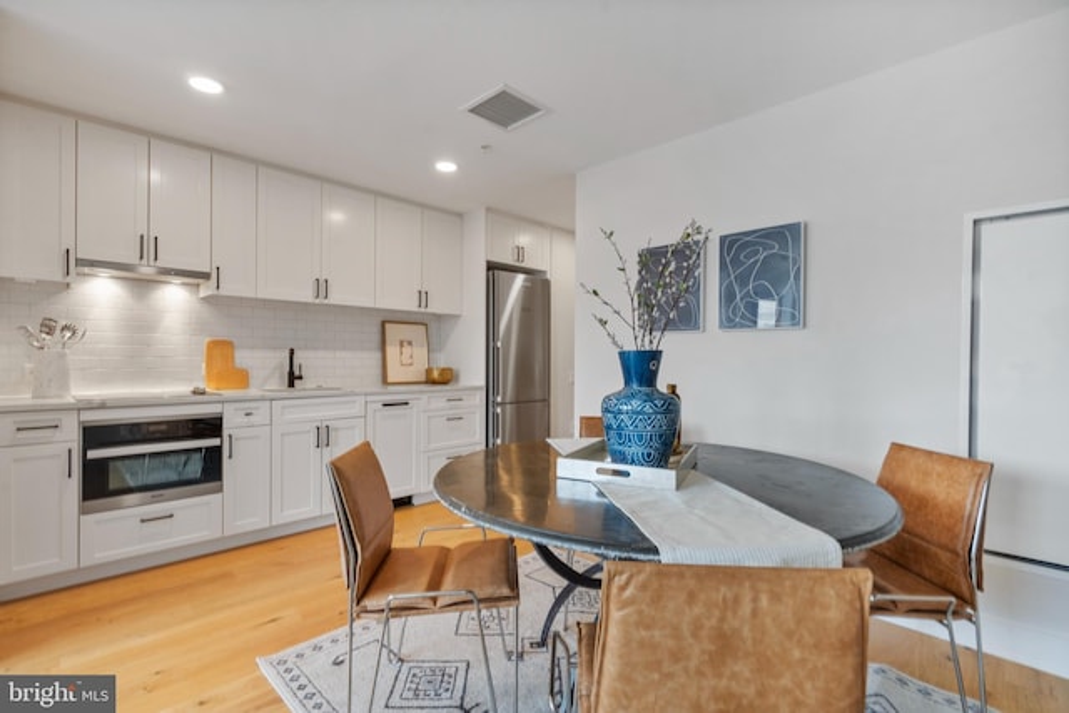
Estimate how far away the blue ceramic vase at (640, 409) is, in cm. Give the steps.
Opposite edges: (643, 349), (643, 467)
True size ~ 33.7 cm
Apparent size = 467 - 349 = 118 px
Focal length ~ 500 px
Depth = focal length * true size / apparent size = 500 * 33.7 / 118 = 142.8 cm
